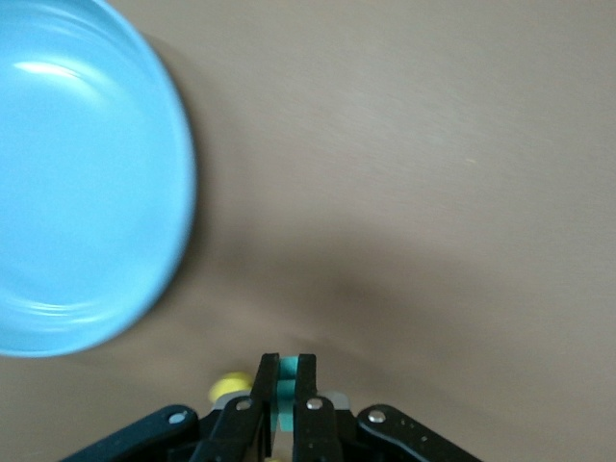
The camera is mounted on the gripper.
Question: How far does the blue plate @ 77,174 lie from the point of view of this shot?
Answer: Looks like 0.211m.

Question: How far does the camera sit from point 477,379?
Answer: Around 0.204m.

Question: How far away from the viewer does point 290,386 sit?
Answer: It's 0.142m away.

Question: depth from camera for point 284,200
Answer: Approximately 0.204m.

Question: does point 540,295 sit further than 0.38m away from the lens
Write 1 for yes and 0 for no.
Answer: 0

